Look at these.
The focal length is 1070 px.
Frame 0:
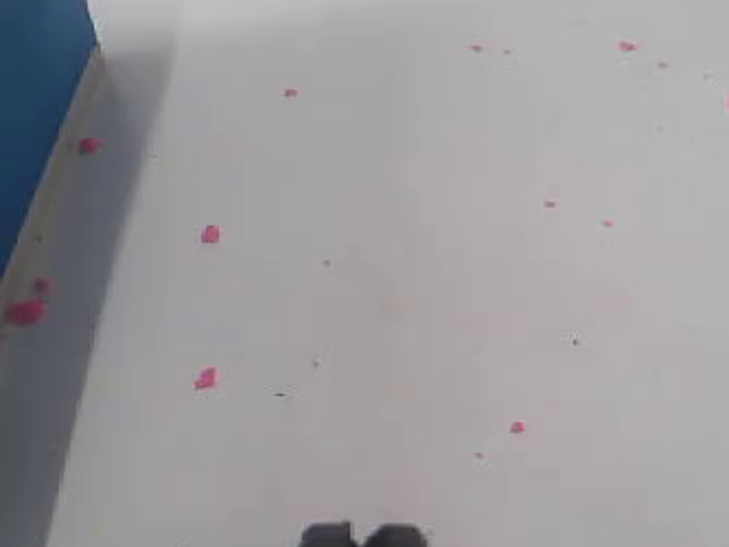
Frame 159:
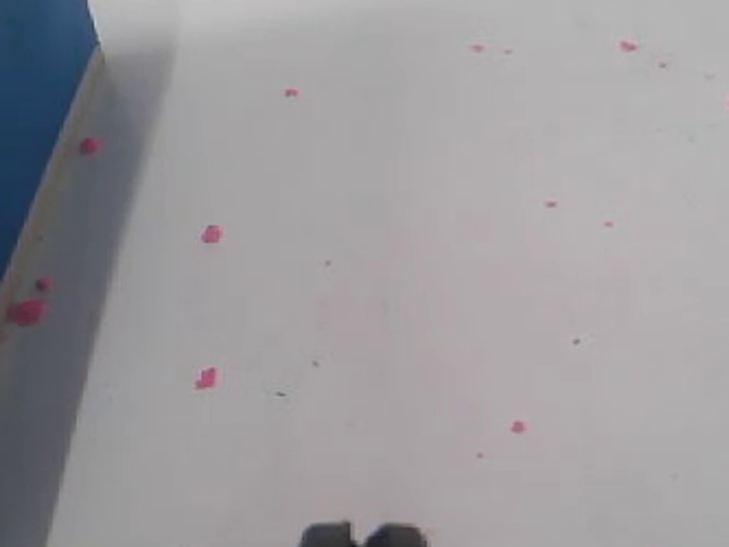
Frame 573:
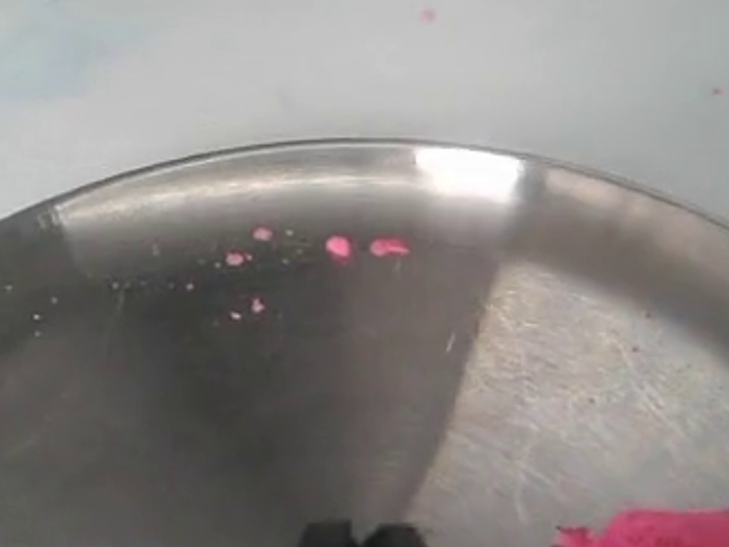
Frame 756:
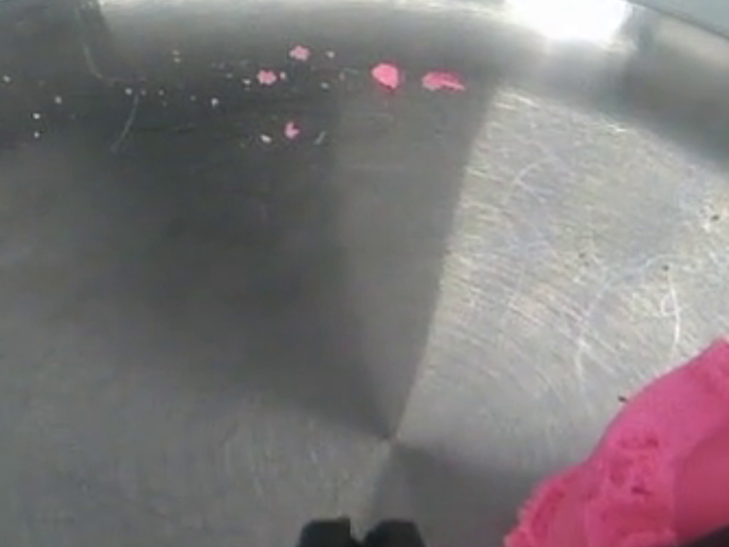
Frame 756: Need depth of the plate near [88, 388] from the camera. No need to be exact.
0.18 m
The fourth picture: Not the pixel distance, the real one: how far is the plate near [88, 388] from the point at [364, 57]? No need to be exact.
0.11 m
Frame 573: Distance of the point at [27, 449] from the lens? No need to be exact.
0.23 m
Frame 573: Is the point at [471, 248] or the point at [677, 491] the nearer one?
the point at [677, 491]
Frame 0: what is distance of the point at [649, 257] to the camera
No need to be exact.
0.34 m
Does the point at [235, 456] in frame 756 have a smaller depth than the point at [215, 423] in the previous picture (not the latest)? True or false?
true
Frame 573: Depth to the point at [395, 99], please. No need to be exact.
0.35 m
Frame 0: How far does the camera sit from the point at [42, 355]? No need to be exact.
0.35 m
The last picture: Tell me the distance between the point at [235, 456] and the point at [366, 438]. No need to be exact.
0.02 m
